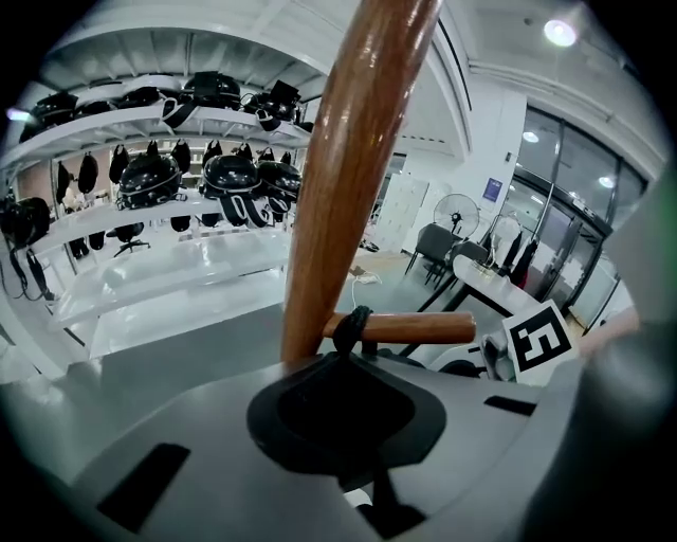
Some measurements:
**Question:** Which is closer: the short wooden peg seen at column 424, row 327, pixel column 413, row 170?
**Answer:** The short wooden peg seen at column 424, row 327 is in front.

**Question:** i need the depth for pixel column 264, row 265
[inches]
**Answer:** I'd say 38.7in.

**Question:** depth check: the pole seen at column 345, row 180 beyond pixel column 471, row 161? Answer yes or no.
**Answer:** No

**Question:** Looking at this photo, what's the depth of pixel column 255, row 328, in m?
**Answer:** The depth is 0.968m.

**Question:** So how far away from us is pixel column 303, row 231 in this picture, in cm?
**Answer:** Around 6.2cm.

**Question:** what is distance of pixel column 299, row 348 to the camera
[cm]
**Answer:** I'd estimate 10.8cm.

